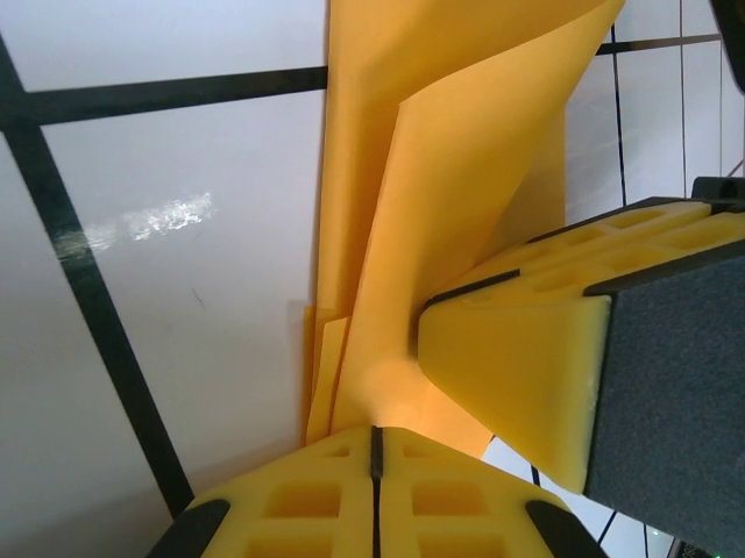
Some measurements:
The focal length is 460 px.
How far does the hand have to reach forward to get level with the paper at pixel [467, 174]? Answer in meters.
0.031

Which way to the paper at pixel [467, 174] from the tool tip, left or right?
right

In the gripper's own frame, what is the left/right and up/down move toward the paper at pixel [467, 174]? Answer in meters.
right by 0.019, up by 0.049

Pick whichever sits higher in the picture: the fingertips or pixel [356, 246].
pixel [356, 246]

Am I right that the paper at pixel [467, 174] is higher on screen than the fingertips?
yes

